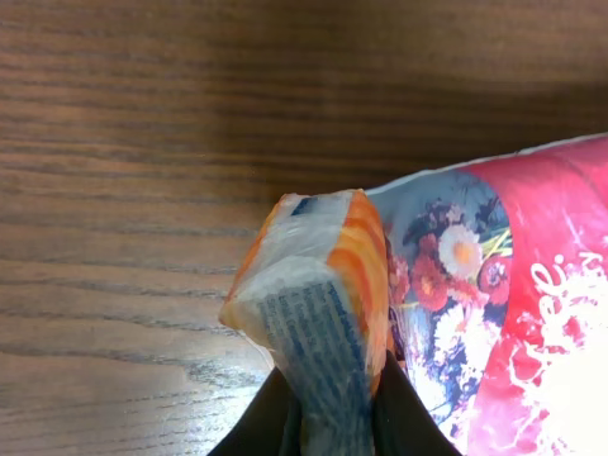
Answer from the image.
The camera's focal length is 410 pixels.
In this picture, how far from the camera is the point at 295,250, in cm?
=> 7.7cm
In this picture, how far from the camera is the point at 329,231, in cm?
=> 8.3cm
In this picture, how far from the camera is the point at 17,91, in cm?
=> 14.6cm
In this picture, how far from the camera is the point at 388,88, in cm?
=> 16.1cm
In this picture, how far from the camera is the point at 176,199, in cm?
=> 15.6cm
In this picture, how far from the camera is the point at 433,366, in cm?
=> 10.8cm
